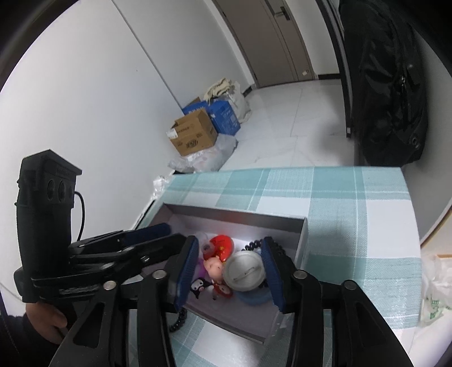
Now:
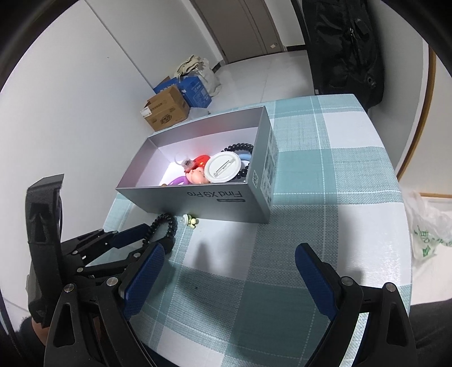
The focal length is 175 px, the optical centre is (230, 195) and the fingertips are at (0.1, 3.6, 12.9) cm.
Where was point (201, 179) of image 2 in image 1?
[219, 277]
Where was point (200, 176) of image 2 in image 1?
[218, 274]
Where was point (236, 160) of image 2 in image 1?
[261, 269]
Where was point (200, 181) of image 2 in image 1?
[218, 278]
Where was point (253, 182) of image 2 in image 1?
[273, 335]
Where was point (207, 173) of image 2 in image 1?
[226, 275]
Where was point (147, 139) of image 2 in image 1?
[163, 204]
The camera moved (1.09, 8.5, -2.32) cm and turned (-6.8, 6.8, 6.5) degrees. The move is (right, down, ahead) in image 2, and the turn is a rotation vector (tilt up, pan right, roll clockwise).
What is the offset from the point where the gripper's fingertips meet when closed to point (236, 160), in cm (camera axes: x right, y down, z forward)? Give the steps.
Same point in image 1: (261, 269)
Lens distortion: small
Without the rotation = (261, 269) rotated by (6.8, -6.8, -6.5) degrees = (246, 242)
Disparity in y = 242 − 160 = 82 px
Pixels from centre = 242 − 195 = 47 px
Depth = (focal length × move down − pixels from centre × move ahead) / disparity = (175 × 8.5 − 47 × (-2.32)) / 82 = (1487.5 − (-109.04)) / 82 = 1596.54 / 82 = 19.5 cm
Right of the camera = (x − centre x) × depth / focal length = (236 − 230) × 19.5 / 175 = 0.7 cm
Down from the camera = (y − centre y) × depth / focal length = (160 − 195) × 19.5 / 175 = -3.9 cm
Offset = (right, down, depth) − fingertips = (0.7, -3.9, 19.5) − (0.1, 3.6, 12.9) = (0.6, -7.5, 6.6) cm
Between the fingers? no
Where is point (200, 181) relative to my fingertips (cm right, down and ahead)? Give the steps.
Same point in image 1: (218, 278)
Lens distortion: too large to triangulate
Estimated depth ≈ 19.8 cm
Right of the camera ≈ -3.5 cm
Down from the camera ≈ -1.7 cm
Offset = (right, down, depth) − fingertips = (-3.5, -1.7, 19.8) − (0.1, 3.6, 12.9) = (-3.6, -5.3, 6.9) cm
Between the fingers? no
